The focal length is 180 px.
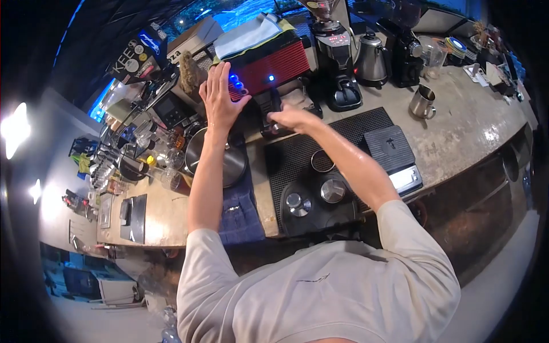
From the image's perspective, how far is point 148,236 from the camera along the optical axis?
701 millimetres

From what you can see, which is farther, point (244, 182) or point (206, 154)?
point (244, 182)

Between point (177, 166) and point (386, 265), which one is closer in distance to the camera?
point (386, 265)

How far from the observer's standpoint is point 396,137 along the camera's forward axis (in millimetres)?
409

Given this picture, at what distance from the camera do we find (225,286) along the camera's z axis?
0.227 m

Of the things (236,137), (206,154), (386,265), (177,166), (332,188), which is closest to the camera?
(386,265)

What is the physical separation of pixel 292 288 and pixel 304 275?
3.7 centimetres

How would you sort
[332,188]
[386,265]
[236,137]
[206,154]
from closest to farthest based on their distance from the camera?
[386,265]
[206,154]
[332,188]
[236,137]

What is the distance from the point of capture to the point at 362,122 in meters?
0.500

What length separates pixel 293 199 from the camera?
1.354 ft

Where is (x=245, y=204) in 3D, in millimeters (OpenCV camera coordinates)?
(-97, 109, 548)

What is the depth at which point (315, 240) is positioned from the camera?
1216mm

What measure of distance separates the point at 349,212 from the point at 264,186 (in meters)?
0.271

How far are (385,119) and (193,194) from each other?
0.591 m

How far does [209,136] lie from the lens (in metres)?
0.381

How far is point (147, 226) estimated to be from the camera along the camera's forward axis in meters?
0.719

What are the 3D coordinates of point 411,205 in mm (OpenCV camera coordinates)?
(1000, 264, 989)

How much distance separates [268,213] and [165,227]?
0.528m

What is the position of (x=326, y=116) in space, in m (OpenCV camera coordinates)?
(0.171, -0.179, 0.556)

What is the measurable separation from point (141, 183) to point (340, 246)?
3.714ft

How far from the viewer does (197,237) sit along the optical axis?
0.292m

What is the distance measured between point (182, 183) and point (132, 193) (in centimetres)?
78.7

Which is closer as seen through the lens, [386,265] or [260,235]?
[386,265]
